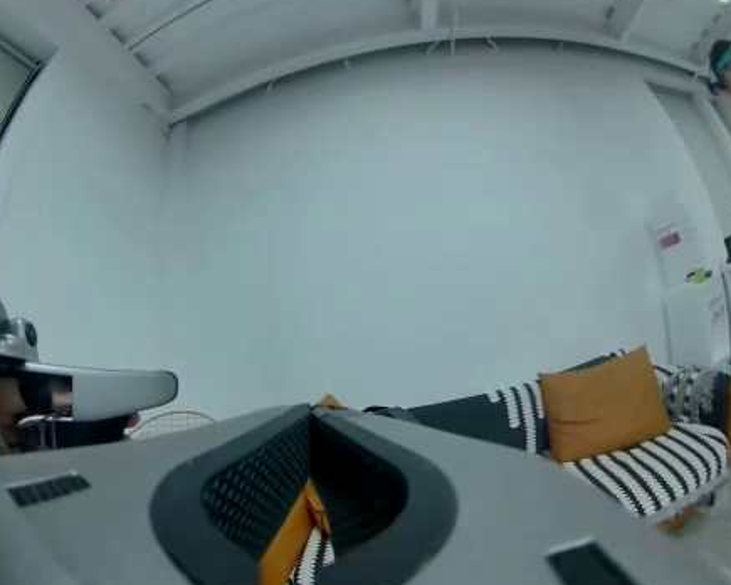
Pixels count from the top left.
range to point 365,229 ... 1.25 m
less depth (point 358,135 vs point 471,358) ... point 471,358
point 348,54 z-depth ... 1.28 m
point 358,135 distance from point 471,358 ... 1.31 m
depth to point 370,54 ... 1.42 m
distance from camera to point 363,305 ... 1.20 m
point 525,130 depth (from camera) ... 1.27 m
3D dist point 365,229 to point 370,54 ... 1.39 m
